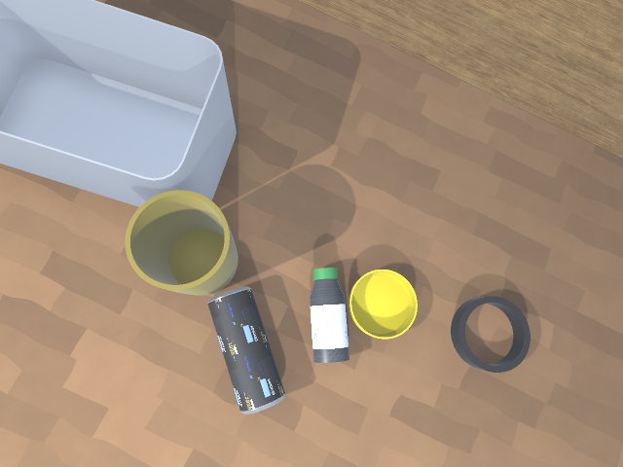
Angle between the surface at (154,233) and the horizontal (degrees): 89
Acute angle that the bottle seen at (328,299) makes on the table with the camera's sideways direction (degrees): 86
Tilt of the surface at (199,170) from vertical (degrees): 0
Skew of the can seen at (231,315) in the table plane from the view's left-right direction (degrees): 71
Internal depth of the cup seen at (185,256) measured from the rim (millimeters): 139
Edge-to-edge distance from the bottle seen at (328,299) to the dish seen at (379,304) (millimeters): 5
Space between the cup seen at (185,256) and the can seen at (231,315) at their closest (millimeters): 6
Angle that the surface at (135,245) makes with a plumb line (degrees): 1
